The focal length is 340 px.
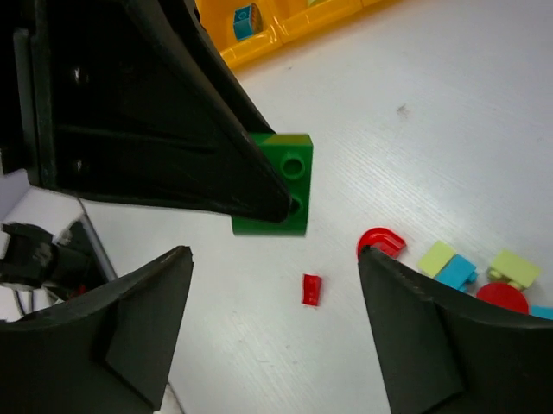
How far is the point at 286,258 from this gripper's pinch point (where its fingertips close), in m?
0.26

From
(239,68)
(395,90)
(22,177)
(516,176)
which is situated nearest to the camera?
(516,176)

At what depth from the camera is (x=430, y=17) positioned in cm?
43.4

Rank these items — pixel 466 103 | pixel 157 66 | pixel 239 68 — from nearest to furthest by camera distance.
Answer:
1. pixel 157 66
2. pixel 466 103
3. pixel 239 68

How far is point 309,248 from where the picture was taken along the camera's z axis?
1.311ft

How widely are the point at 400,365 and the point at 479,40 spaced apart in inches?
17.02

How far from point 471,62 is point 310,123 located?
20.0 centimetres

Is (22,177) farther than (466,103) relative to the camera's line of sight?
Yes

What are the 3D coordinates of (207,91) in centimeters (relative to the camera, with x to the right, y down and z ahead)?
(-2.1, -3.6, 10.8)

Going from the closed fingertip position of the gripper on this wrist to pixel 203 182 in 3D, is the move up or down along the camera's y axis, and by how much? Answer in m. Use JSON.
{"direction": "up", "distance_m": 0.029}

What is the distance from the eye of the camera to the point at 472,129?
1.193 ft

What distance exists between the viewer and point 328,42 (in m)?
0.50

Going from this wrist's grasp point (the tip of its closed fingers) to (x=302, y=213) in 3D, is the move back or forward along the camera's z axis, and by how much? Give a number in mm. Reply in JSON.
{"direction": "back", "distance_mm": 21}

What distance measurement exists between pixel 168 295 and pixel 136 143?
5.4cm

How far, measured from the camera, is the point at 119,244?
54.9cm

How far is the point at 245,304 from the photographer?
1.351 ft

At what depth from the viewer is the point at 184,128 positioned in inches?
4.38

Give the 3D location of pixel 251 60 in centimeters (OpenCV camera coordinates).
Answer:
(-3.7, -23.8, 55.7)

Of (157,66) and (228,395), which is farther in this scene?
(228,395)

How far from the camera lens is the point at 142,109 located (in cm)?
10.9

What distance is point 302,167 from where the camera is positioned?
0.406 feet

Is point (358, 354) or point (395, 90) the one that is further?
point (395, 90)

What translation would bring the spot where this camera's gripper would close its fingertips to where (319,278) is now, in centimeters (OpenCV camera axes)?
(5.0, 5.9, 22.5)

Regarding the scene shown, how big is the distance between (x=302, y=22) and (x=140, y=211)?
380 millimetres

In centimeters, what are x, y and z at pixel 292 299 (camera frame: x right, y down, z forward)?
(2.1, 10.7, 38.8)

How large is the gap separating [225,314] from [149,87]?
14.10 inches

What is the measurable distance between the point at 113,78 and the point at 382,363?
0.13m
